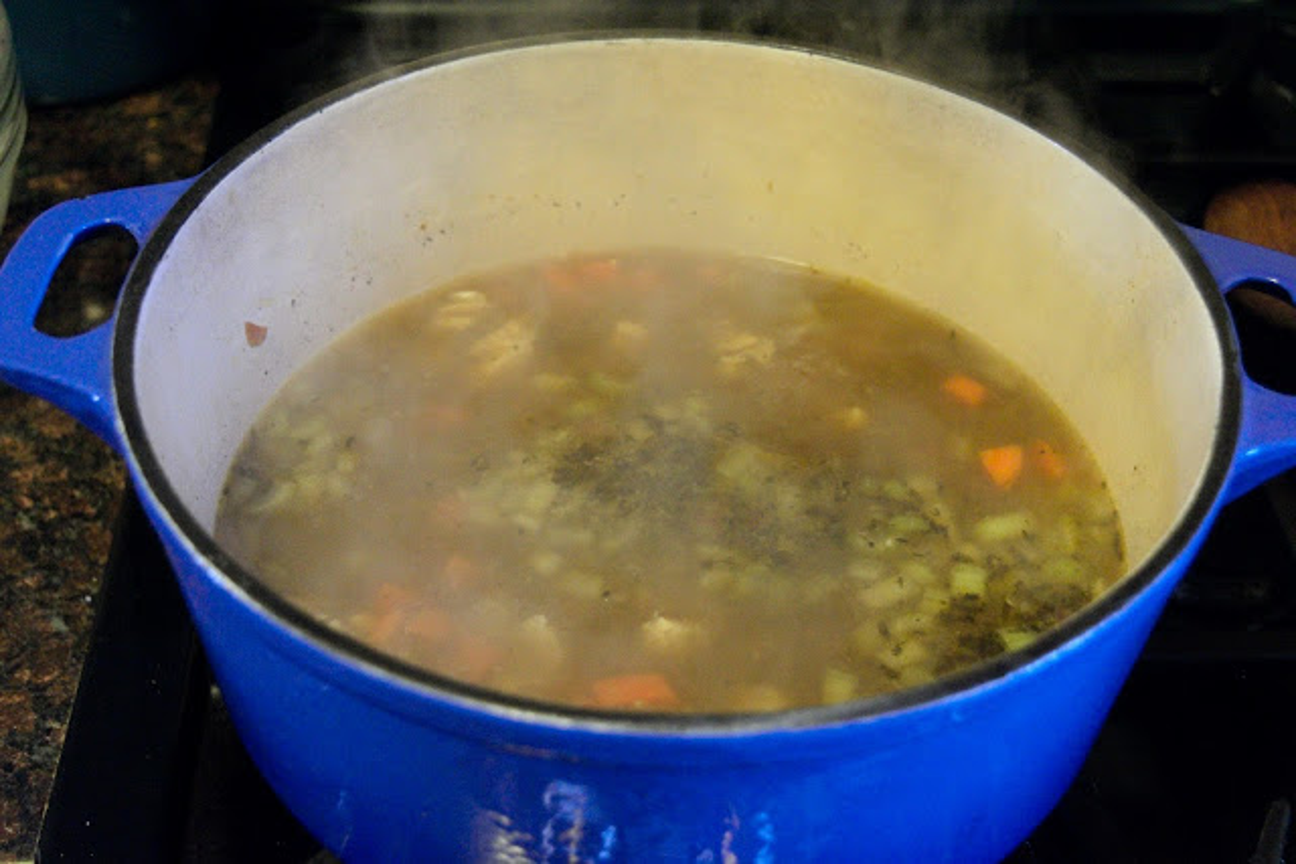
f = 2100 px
Question: Okay, and how long is the dark pot rim?
Answer: 238 mm

